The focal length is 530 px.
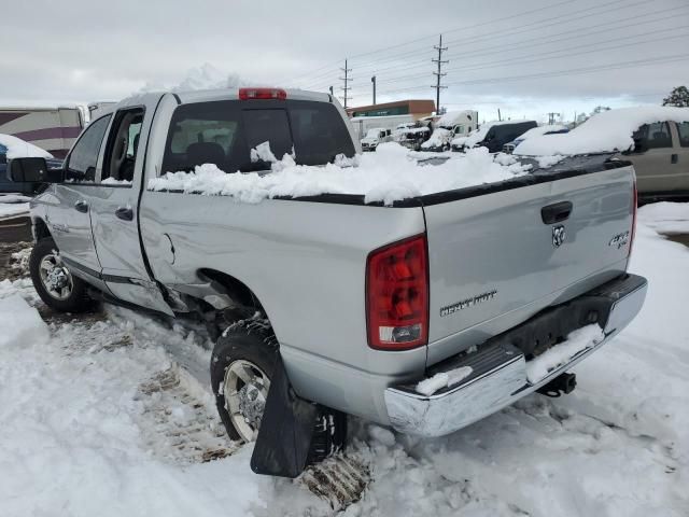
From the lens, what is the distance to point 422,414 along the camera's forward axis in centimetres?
195

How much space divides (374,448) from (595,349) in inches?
50.6

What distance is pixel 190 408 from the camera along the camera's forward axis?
3.38 metres

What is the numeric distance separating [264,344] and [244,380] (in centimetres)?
37

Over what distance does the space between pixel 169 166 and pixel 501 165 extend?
81.0 inches

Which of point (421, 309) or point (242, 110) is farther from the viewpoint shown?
point (242, 110)

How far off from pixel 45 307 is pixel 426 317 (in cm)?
496

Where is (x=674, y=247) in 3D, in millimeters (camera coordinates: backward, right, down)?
(-6934, 4342, -149)

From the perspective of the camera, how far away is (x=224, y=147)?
11.7ft

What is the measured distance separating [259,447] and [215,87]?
251 centimetres

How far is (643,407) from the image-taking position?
3.07m

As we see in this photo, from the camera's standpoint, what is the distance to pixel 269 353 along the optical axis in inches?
100

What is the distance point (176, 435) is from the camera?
309 cm

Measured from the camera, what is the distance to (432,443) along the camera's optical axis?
285 cm

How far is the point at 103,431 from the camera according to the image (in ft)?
10.0

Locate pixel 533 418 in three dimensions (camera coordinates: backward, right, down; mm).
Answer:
(-3039, 1090, 922)

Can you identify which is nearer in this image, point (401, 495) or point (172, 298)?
point (401, 495)

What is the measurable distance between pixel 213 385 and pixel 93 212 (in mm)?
1789

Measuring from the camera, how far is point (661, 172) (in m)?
9.80

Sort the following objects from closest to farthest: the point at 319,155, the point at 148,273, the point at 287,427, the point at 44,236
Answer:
the point at 287,427
the point at 148,273
the point at 319,155
the point at 44,236

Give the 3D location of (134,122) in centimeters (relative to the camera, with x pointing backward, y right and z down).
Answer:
(-377, -151, -97)

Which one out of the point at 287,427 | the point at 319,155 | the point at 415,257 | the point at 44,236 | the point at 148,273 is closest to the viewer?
the point at 415,257

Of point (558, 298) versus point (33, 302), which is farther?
point (33, 302)
